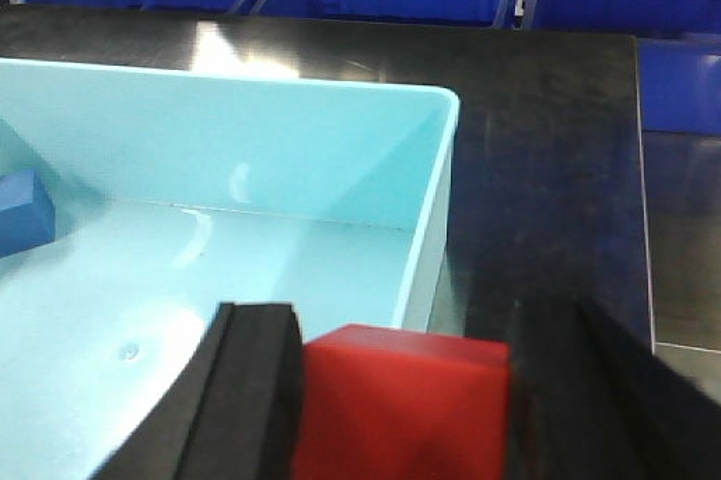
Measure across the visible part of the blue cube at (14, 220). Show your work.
Actual size ≈ 4.6 cm
Endpoints: (1, 176), (23, 249)
Apparent size = √((23 - 1)² + (249 - 176)²) = 76 px
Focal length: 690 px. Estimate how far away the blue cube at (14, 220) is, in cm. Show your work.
Depth = focal length × actual size / apparent size = 690 × 4.6 / 76 = 41.8 cm
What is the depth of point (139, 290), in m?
0.40
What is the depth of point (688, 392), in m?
0.09
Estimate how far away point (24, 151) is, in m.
0.45
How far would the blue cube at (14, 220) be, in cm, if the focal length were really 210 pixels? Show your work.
Depth = focal length × actual size / apparent size = 210 × 4.6 / 76 = 12.7 cm
